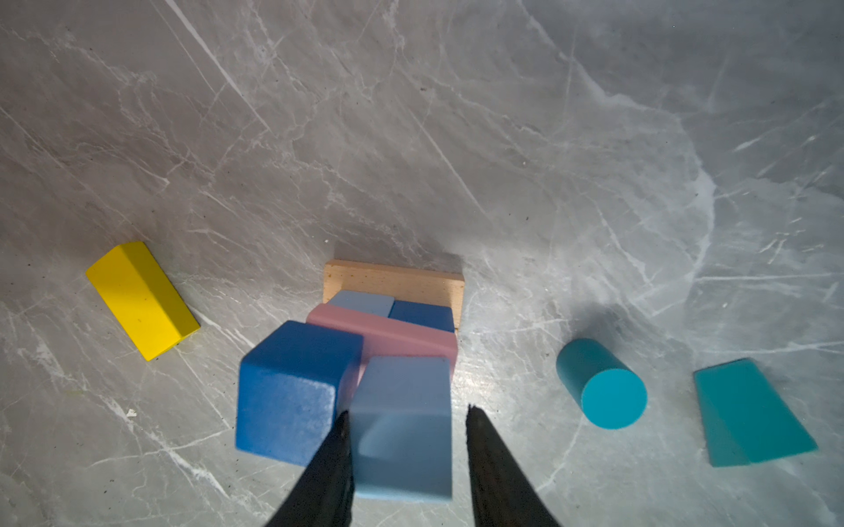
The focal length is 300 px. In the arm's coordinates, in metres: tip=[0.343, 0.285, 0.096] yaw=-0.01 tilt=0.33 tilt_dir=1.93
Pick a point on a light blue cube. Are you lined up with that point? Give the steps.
Light blue cube: pixel (400, 410)
Where the gripper would land: (409, 424)
Gap right in the image ≈ -0.002 m
Gap up in the image ≈ 0.011 m
Image right, in the arm's axes = (cos(yaw), sin(yaw)) = (cos(-0.01), sin(-0.01)) = (1.000, -0.010)
Image up, in the arm's axes = (-sin(yaw), cos(yaw)) = (0.010, 1.000)
Move = gap right * image right + gap up * image up = -0.002 * (1.000, -0.010) + 0.011 * (0.010, 1.000) = (-0.002, 0.011) m
Goal = tip + move = (0.343, 0.285) + (-0.002, 0.011) = (0.341, 0.296) m
Length of the move = sqrt((-0.002)^2 + 0.011^2) = 0.011 m
Lined up (within 0.02 m)? 0.011 < 0.02, so yes
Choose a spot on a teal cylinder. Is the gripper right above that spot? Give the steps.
Teal cylinder: pixel (608, 390)
Where the gripper would land: (409, 424)
Gap right in the image ≈ 0.087 m
Gap up in the image ≈ -0.015 m, ignoring height (the point only appears above the landing spot because of the viewpoint)
Image right, in the arm's axes = (cos(yaw), sin(yaw)) = (cos(-0.01), sin(-0.01)) = (1.000, -0.010)
Image up, in the arm's axes = (-sin(yaw), cos(yaw)) = (0.010, 1.000)
Move = gap right * image right + gap up * image up = 0.087 * (1.000, -0.010) + (-0.015) * (0.010, 1.000) = (0.087, -0.016) m
Goal = tip + move = (0.343, 0.285) + (0.087, -0.016) = (0.430, 0.269) m
Length of the move = sqrt(0.087^2 + (-0.016)^2) = 0.088 m
Lined up (within 0.02 m)? 0.088 >= 0.02, so no
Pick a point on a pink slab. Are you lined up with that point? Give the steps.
Pink slab: pixel (391, 337)
Where the gripper would land: (409, 424)
Gap right in the image ≈ -0.009 m
Gap up in the image ≈ 0.018 m
Image right, in the arm's axes = (cos(yaw), sin(yaw)) = (cos(-0.01), sin(-0.01)) = (1.000, -0.010)
Image up, in the arm's axes = (-sin(yaw), cos(yaw)) = (0.010, 1.000)
Move = gap right * image right + gap up * image up = -0.009 * (1.000, -0.010) + 0.018 * (0.010, 1.000) = (-0.009, 0.018) m
Goal = tip + move = (0.343, 0.285) + (-0.009, 0.018) = (0.334, 0.303) m
Length of the move = sqrt((-0.009)^2 + 0.018^2) = 0.02012 m
Lined up (within 0.02 m)? 0.02012 >= 0.02, so no
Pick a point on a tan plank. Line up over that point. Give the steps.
Tan plank: pixel (435, 288)
Where the gripper would land: (409, 424)
Gap right in the image ≈ 0.006 m
Gap up in the image ≈ 0.025 m
Image right, in the arm's axes = (cos(yaw), sin(yaw)) = (cos(-0.01), sin(-0.01)) = (1.000, -0.010)
Image up, in the arm's axes = (-sin(yaw), cos(yaw)) = (0.010, 1.000)
Move = gap right * image right + gap up * image up = 0.006 * (1.000, -0.010) + 0.025 * (0.010, 1.000) = (0.006, 0.025) m
Goal = tip + move = (0.343, 0.285) + (0.006, 0.025) = (0.349, 0.310) m
Length of the move = sqrt(0.006^2 + 0.025^2) = 0.026 m
Already lined up (within 0.02 m)? 0.026 >= 0.02, so no
